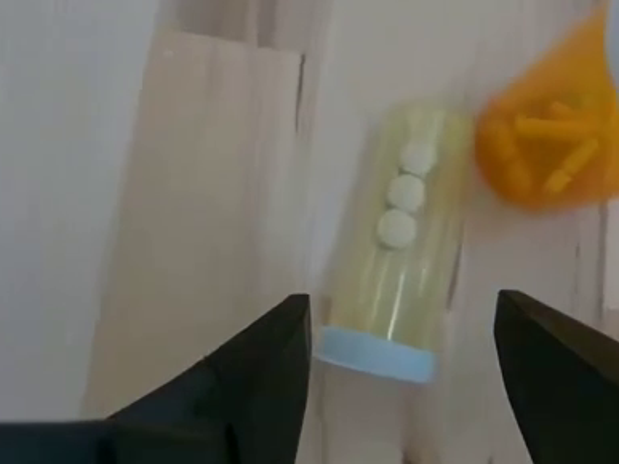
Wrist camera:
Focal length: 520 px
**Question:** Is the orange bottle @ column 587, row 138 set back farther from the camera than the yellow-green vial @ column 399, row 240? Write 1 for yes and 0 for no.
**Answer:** 0

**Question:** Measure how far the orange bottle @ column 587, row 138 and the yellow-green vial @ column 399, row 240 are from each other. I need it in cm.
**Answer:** About 5.3cm

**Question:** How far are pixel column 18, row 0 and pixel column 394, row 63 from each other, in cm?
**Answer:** About 9.5cm

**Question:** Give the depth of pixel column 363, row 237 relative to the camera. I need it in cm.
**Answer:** About 13.3cm

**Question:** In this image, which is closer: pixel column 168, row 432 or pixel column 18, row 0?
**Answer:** Pixel column 168, row 432

